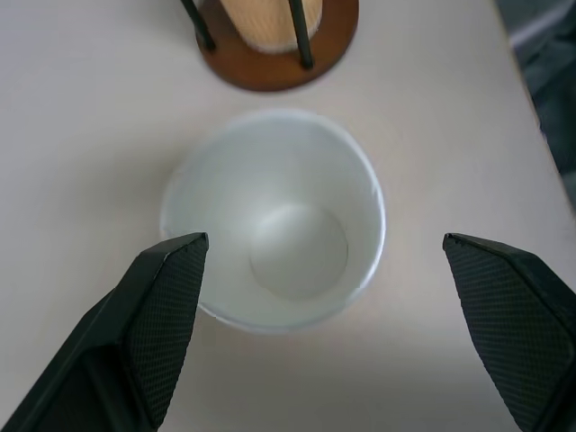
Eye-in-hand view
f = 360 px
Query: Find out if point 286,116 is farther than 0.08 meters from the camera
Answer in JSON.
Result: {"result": true}
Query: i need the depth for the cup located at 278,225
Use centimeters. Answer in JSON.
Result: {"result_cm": 20.1}
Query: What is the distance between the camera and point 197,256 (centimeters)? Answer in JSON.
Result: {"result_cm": 9.6}
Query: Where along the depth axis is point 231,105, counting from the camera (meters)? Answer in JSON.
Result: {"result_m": 0.226}
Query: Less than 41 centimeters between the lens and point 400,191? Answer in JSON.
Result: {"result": true}
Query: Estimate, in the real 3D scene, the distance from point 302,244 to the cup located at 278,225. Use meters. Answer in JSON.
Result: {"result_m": 0.017}
